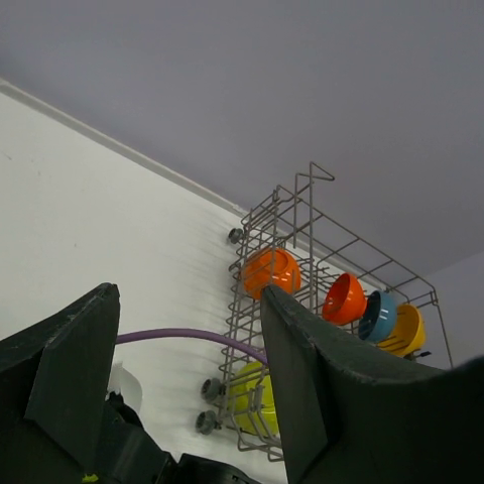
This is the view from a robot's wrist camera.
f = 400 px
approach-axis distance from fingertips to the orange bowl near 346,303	195mm
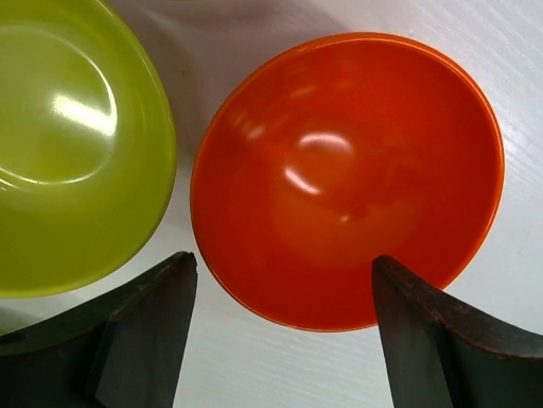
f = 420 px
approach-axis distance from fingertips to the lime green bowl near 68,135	49mm
